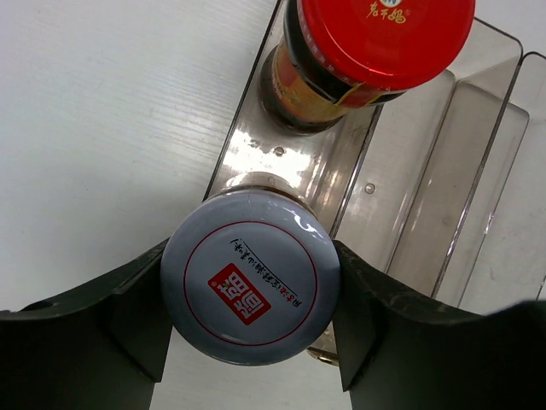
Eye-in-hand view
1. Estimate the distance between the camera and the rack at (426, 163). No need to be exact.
~11 in
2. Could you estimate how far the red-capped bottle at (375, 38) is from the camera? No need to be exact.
~5 in
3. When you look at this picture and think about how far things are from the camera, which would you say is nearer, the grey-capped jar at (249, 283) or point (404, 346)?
point (404, 346)
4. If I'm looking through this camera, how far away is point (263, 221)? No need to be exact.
~4 in
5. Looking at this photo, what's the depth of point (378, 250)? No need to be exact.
~11 in
